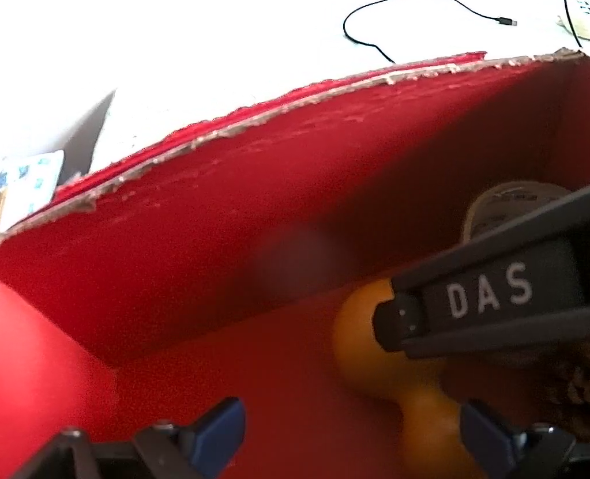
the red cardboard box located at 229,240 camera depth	197 mm.
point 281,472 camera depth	191 mm.
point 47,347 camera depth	186 mm.
